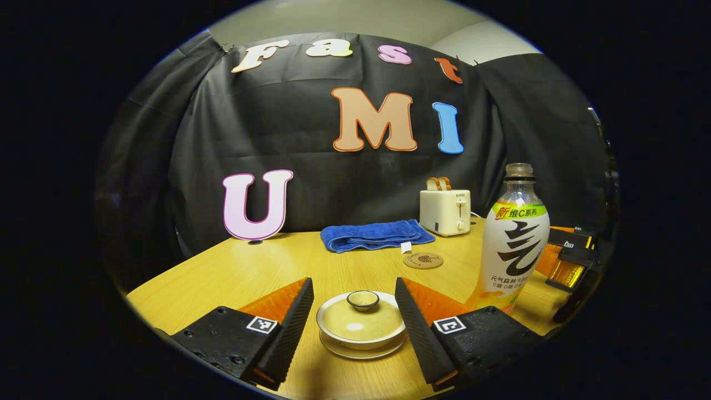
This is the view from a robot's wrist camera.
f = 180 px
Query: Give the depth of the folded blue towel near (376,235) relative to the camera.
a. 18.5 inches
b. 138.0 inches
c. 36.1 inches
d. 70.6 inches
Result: a
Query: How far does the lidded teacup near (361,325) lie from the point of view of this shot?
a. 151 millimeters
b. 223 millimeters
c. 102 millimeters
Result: c
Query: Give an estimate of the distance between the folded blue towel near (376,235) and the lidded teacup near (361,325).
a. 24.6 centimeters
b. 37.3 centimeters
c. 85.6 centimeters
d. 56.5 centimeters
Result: b
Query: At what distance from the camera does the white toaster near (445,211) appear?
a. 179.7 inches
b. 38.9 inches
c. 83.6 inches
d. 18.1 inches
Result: d
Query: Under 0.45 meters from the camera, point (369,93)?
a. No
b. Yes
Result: a
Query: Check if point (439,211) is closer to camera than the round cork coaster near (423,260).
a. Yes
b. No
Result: b
